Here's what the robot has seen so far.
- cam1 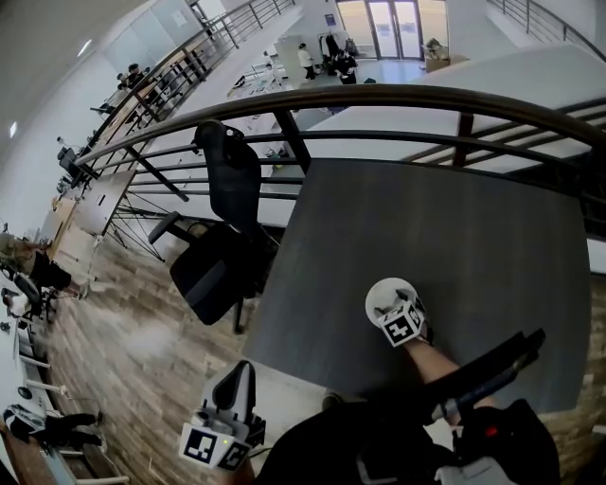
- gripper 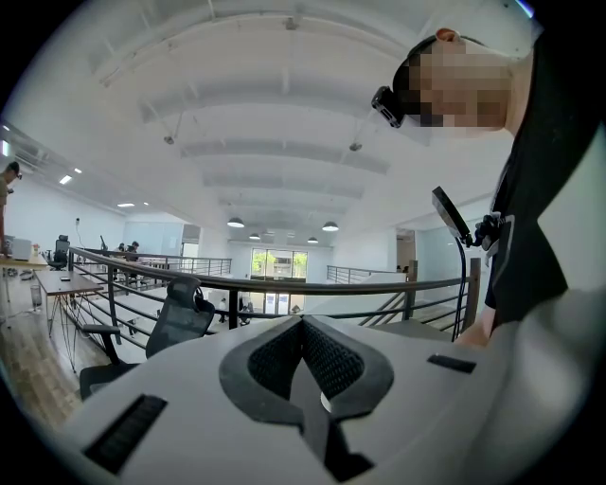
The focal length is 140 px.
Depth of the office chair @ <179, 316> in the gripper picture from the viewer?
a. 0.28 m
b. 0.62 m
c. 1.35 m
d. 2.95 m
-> b
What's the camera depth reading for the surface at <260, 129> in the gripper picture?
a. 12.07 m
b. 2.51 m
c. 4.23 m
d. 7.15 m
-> b
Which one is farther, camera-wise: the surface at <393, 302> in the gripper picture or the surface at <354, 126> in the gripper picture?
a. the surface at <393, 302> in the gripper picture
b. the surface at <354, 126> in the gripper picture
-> a
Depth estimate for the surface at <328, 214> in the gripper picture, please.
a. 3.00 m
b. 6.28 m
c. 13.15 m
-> b
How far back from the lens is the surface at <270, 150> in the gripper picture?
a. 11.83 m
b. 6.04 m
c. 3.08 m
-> c
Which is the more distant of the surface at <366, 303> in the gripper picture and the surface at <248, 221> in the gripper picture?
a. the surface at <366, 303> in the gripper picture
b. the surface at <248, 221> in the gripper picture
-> b
